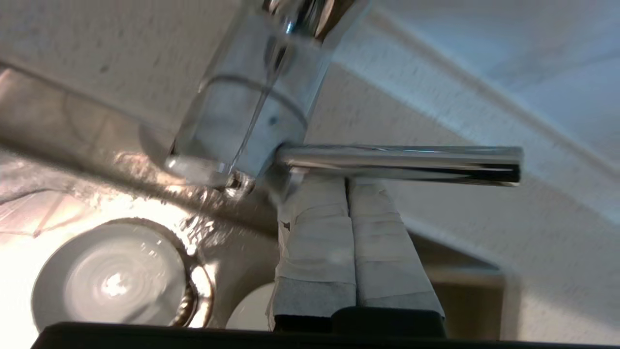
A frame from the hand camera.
**what is distance of the surface at (382, 83) to the camera
No need to be exact.**
Depth: 10in.

**What's the 3D distance the surface at (382, 83) to the surface at (528, 156)? No need to be exact.**
6in

**In terms of distance from the camera, does the surface at (327, 112) exceed the surface at (157, 87)?**
Yes

**What is the distance between the camera and the surface at (50, 207)? No need to be exact.**
Approximately 13in.

**What's the depth to the surface at (573, 142)? No need to be exact.**
The camera is 11in from the surface at (573, 142).

**Using depth, how far is the surface at (50, 207) from the surface at (573, 142)? No need to be exact.**
I get 21in.

